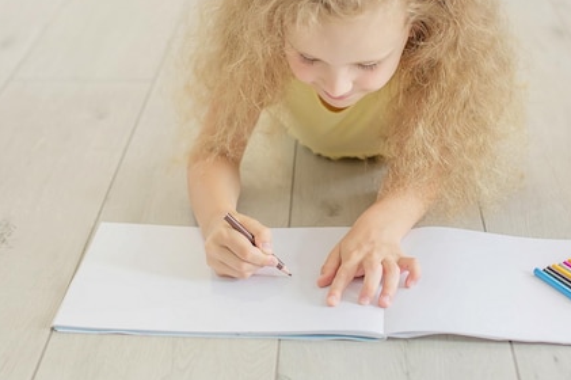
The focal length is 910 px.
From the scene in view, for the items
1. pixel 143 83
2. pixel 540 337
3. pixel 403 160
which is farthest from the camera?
pixel 143 83

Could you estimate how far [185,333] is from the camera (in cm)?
110

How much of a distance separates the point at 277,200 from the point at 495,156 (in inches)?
13.1

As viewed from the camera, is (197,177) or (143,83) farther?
(143,83)

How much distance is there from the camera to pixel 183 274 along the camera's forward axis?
1.19 meters

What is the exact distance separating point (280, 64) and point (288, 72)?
0.11 feet

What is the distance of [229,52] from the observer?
1.26m

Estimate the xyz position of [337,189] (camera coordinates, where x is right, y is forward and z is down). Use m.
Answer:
(0.08, 1.40, 0.00)

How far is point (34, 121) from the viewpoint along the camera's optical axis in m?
1.61

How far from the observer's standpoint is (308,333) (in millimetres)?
1088

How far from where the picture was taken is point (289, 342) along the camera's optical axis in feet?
3.57

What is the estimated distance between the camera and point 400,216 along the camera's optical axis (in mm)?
1219

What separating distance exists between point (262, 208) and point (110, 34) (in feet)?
2.49

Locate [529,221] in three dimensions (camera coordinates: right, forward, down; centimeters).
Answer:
(35, 129, 5)

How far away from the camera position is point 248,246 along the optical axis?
112cm

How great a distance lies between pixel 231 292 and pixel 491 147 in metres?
0.44

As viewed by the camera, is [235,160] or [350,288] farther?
[235,160]

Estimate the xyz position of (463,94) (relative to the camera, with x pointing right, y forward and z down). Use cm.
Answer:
(24, 123, -13)

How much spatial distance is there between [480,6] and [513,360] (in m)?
0.46

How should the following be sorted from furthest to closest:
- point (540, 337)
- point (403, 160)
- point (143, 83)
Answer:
point (143, 83)
point (403, 160)
point (540, 337)

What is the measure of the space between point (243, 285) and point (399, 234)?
8.5 inches

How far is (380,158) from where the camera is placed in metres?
1.46

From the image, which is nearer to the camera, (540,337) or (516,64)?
(540,337)
